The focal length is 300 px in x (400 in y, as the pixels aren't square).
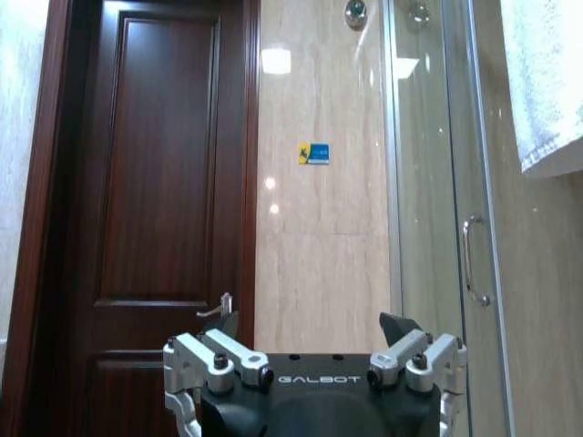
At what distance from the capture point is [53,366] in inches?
41.64

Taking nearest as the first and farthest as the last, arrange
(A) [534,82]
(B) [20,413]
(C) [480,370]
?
(A) [534,82] → (C) [480,370] → (B) [20,413]

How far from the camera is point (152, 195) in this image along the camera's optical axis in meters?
1.19

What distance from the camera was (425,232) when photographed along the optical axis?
3.329 feet

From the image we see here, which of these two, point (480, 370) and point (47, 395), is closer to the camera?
point (480, 370)

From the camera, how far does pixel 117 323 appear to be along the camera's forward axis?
110.6 cm

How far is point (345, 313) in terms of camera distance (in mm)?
1082

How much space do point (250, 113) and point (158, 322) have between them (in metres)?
0.69

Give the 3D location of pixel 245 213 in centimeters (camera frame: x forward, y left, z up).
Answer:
(109.4, 18.6, 2.4)

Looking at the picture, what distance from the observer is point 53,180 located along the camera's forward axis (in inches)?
42.28

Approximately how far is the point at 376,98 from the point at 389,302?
0.62 metres

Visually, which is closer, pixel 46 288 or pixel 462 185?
pixel 462 185

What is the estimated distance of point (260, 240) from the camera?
110.1 centimetres

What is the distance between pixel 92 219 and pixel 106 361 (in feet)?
1.35

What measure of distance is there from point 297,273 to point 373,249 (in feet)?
0.97

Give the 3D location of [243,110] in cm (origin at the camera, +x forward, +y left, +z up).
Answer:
(116.9, 20.6, 33.0)

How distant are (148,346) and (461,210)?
3.600 ft

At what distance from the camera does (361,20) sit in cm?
128.6

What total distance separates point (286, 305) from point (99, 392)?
2.355 feet

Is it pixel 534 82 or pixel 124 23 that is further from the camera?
pixel 124 23

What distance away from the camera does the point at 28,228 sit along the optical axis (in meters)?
1.02

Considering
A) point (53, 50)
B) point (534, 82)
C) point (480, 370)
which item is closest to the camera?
point (534, 82)

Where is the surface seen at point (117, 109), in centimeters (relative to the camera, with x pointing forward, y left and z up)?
(123.4, 74.8, 35.2)
